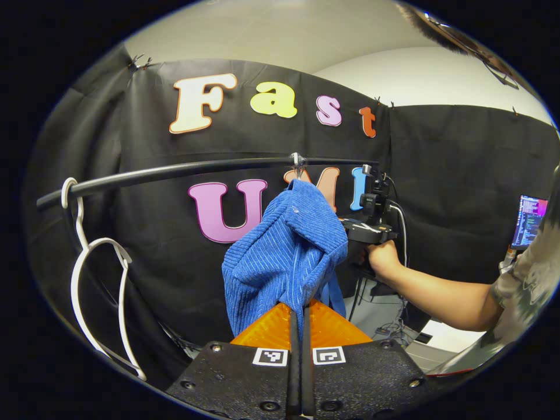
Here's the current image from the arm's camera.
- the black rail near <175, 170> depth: 8 inches
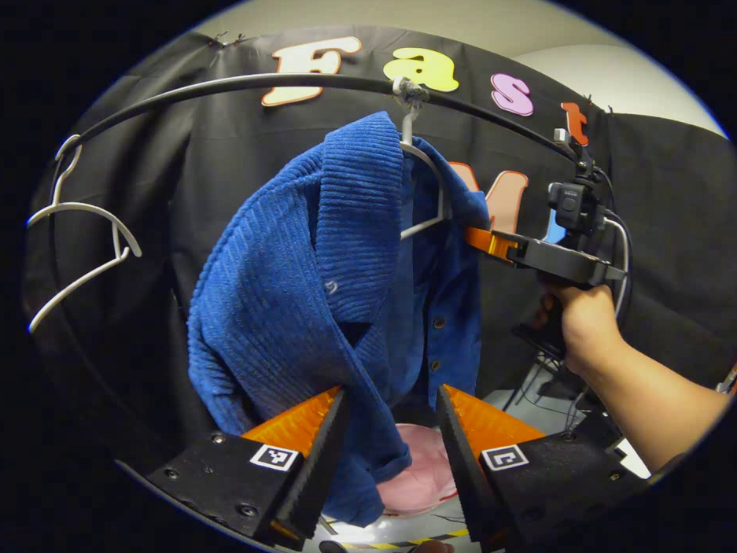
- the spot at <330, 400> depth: 5 inches
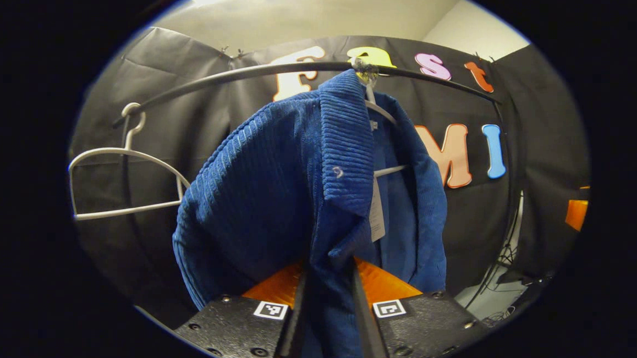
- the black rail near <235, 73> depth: 6 inches
